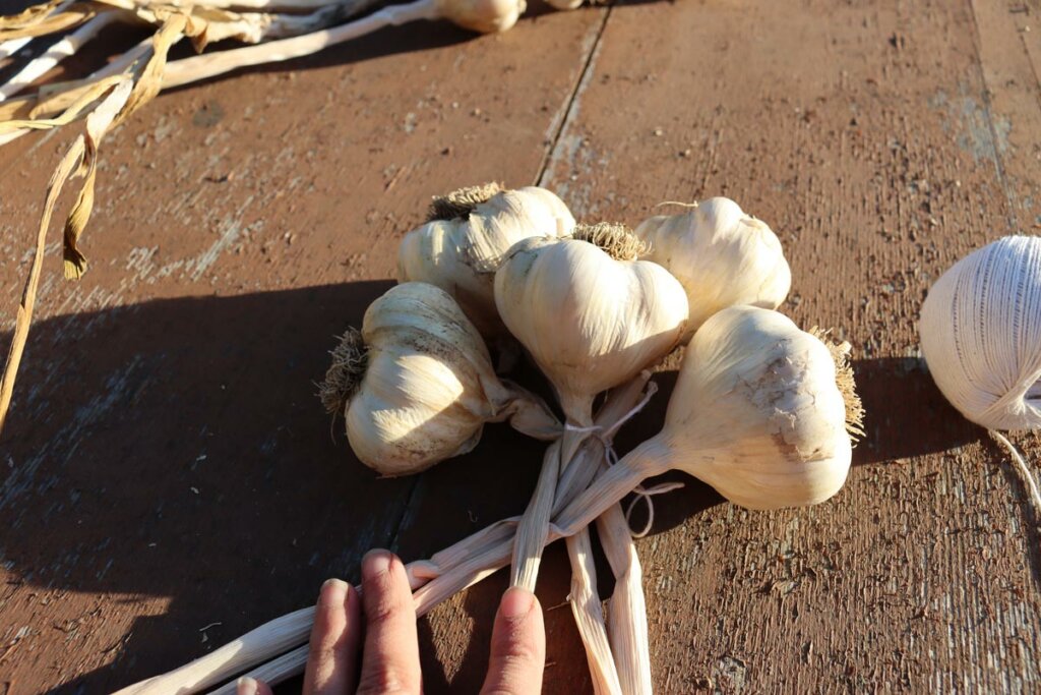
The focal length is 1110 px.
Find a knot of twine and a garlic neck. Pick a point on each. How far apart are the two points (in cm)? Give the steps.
Knot of twine: pixel (614, 459), depth ≈ 37.6 cm
Garlic neck: pixel (614, 484), depth ≈ 35.6 cm
Offset across the image ≈ 0.7 cm
Depth offset = 37.6 − 35.6 = 2.0 cm
Distance = √(offset across the image² + depth offset²) = √(0.7² + 2.0²) = 2.1 cm
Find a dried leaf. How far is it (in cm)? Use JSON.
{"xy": [92, 170], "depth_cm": 37.8}
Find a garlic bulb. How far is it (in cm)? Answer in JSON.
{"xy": [748, 419], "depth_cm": 33.0}
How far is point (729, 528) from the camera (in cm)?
36.6
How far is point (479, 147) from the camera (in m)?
0.51
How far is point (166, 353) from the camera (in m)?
0.43
